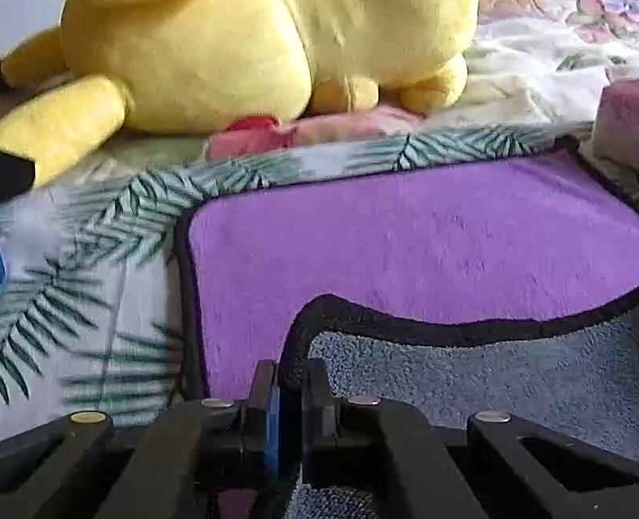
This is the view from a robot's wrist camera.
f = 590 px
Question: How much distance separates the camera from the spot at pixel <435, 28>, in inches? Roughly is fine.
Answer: 19 in.

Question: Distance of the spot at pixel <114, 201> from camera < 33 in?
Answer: Yes.

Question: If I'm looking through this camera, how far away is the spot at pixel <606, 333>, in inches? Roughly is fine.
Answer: Its depth is about 8 in.

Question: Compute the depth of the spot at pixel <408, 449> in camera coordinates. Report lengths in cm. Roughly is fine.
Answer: I'd say 9 cm.

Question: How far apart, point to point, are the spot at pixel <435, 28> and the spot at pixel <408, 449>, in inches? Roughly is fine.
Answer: It comes to 19 in.

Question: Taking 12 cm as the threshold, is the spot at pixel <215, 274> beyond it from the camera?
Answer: Yes.

